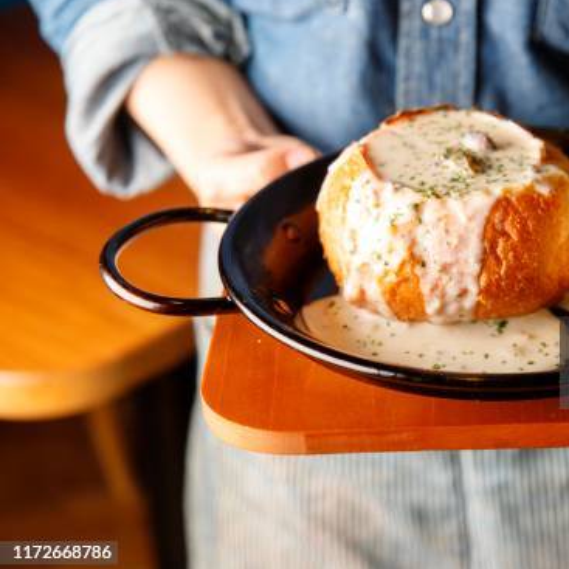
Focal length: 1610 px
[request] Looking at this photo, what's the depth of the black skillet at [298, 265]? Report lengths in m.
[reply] 0.715m
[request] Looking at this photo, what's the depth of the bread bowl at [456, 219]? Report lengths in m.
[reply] 0.669m
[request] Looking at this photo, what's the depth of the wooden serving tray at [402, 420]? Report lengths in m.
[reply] 0.623m
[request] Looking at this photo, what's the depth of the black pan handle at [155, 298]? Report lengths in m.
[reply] 0.647m
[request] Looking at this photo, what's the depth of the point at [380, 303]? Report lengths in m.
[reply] 0.681m
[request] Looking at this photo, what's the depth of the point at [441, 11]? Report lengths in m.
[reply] 0.791m
